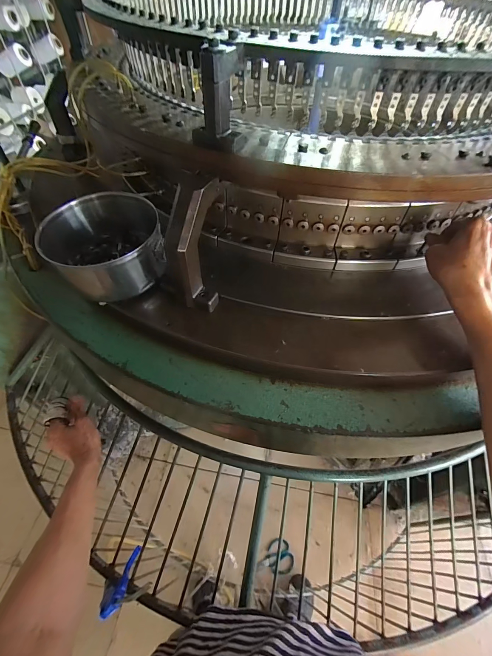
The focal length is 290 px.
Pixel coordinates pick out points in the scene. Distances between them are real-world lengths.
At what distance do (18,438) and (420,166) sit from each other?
0.949m

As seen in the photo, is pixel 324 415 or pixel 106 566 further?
pixel 106 566

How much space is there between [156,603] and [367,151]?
79.8cm

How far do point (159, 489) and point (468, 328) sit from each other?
4.896 ft

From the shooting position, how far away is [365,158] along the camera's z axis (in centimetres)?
31.4

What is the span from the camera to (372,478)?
0.453 metres

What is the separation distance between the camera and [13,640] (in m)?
0.284

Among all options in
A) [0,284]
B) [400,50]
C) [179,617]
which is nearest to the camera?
[400,50]

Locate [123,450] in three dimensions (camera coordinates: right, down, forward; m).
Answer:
(-0.631, 0.629, 1.490)

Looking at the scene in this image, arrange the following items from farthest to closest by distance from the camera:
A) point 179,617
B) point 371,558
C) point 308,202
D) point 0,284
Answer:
1. point 371,558
2. point 0,284
3. point 179,617
4. point 308,202

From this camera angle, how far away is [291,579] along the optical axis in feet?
3.843

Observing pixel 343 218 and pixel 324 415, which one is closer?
pixel 324 415

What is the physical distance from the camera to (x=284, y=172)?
1.004 feet

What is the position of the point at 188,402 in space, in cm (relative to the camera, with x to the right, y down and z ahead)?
(-6.9, 8.9, 34.7)

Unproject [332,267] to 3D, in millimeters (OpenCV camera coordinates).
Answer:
(131, -92, 444)

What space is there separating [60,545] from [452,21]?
1.313m

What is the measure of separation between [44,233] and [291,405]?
0.376 meters

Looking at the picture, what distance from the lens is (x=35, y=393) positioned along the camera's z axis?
0.714 meters

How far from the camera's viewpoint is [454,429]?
1.098ft

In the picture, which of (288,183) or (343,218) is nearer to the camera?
(288,183)

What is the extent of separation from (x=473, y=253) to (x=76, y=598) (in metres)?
0.626

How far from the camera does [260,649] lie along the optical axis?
1.063 ft

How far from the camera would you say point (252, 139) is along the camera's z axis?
0.333m
